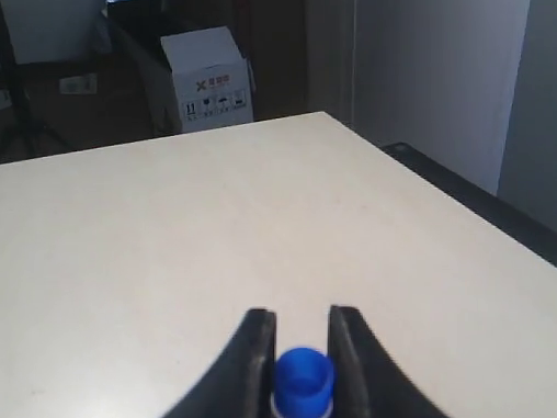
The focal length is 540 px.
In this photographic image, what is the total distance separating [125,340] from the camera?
0.389 m

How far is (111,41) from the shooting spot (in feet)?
5.424

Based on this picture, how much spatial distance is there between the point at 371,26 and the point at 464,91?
13.92 inches

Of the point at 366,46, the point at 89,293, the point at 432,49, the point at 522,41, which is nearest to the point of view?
the point at 89,293

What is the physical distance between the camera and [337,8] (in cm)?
136.6

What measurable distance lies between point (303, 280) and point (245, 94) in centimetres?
107.4

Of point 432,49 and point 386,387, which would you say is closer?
point 386,387

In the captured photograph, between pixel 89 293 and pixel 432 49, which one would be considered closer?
pixel 89 293

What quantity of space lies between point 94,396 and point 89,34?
1.433 m

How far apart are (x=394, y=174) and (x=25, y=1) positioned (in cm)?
122.1

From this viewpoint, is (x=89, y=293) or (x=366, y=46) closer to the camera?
(x=89, y=293)

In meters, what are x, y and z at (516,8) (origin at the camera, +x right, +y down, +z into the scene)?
(0.362, -0.304, 0.806)

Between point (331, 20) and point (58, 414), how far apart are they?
1274 mm

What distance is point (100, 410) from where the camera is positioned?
1.105 ft

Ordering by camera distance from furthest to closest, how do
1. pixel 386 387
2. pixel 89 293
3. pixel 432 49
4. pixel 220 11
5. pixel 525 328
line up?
1. pixel 220 11
2. pixel 432 49
3. pixel 89 293
4. pixel 525 328
5. pixel 386 387

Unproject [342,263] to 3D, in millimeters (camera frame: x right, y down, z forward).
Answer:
(55, 47, 457)

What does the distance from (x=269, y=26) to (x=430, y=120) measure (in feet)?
2.091

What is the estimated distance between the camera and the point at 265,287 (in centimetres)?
43.3

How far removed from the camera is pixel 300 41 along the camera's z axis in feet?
5.199

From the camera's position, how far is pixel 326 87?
5.084 feet

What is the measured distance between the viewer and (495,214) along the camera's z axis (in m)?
0.877

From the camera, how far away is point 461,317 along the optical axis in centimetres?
39.3

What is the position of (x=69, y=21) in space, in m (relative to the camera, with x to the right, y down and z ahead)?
(-0.560, -0.505, 1.491)
